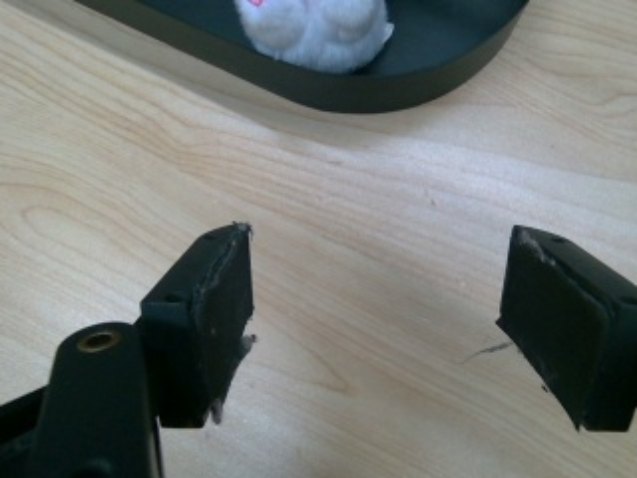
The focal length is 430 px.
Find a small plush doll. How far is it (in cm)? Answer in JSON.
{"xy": [325, 34], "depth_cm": 15.0}
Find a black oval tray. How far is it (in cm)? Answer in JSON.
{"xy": [452, 32], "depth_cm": 18.7}
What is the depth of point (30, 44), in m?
0.193
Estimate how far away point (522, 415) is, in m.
0.161
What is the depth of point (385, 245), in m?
0.173
